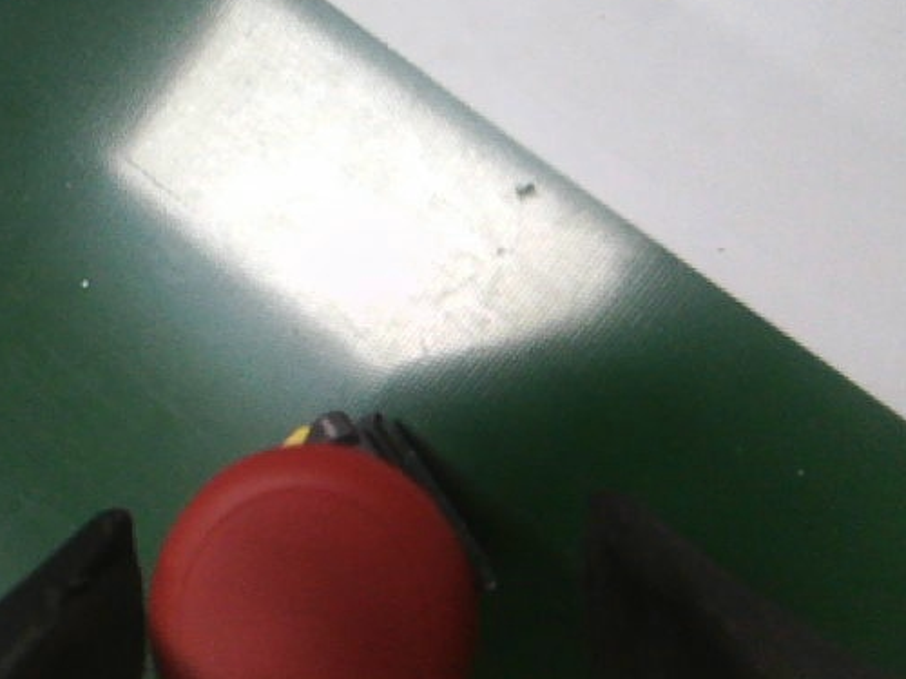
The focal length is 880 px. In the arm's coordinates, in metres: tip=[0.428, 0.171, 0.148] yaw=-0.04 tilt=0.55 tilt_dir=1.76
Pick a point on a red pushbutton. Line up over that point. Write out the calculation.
Red pushbutton: at (312, 592)
Spot straight below the gripper: (370, 571)
Gap right in the image: about -0.003 m
Gap up in the image: about 0.000 m
Image right, in the arm's axes = (cos(yaw), sin(yaw)) = (cos(-0.04), sin(-0.04)) = (0.999, -0.040)
Image up, in the arm's axes = (-sin(yaw), cos(yaw)) = (0.040, 0.999)
Move = gap right * image right + gap up * image up = -0.003 * (0.999, -0.040) + 0.000 * (0.040, 0.999) = (-0.003, 0.000) m
Goal = tip + move = (0.428, 0.171) + (-0.003, 0.000) = (0.425, 0.171) m
Length of the move = sqrt((-0.003)^2 + 0.000^2) = 0.003 m
Already lined up (within 0.02 m)? 0.003 < 0.02, so yes
